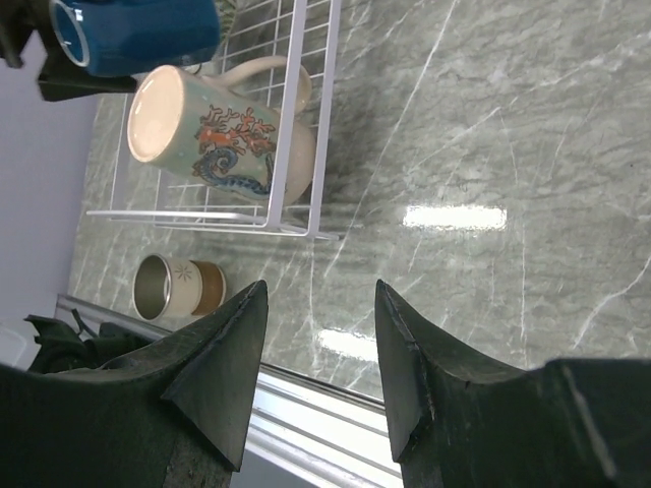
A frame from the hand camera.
Verify: width of the beige mug @ [173, 287] > 10 centimeters? Answer in JSON.
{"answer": false}
At what distance from the camera does the rack @ [297, 29] appear in centimeters? Answer in JSON.
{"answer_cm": 33.6}
which one is more distant the beige mug @ [173, 287] or the dark blue cup @ [114, 38]
Answer in JSON.
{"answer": "beige mug"}
What size is the beige mug @ [173, 287] along its longest edge in centimeters? Answer in JSON.
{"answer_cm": 10.8}
